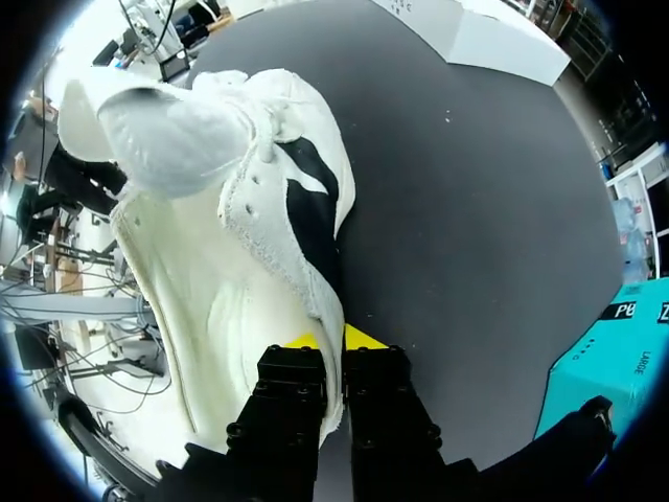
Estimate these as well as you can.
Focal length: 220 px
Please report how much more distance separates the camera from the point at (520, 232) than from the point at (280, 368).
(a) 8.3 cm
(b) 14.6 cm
(a) 8.3 cm
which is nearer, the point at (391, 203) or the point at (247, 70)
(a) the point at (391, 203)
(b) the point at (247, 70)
(a) the point at (391, 203)
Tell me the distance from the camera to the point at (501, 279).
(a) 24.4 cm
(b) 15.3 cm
(b) 15.3 cm
